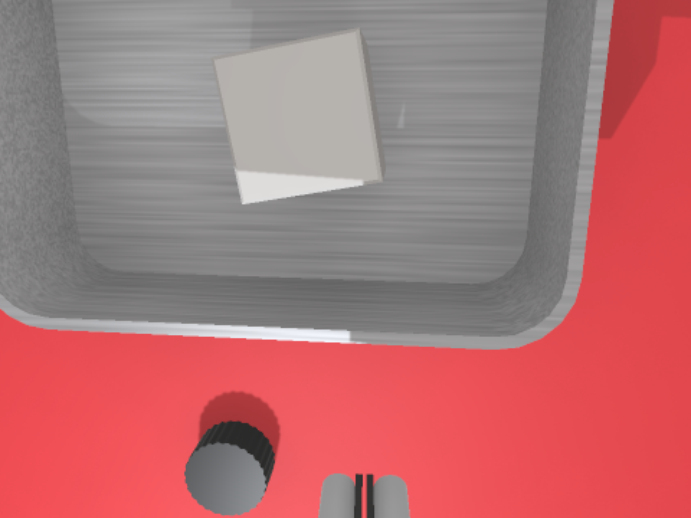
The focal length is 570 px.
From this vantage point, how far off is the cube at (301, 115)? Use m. The depth is 0.131 m.
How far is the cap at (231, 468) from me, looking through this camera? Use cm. 18.4 cm.
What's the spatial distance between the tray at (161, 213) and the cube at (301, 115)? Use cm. Just about 6.8 cm.
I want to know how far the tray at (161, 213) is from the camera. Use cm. Somewhere near 17.6 cm.
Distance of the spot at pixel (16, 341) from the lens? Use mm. Depth: 196 mm.
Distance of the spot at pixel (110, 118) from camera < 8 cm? No.
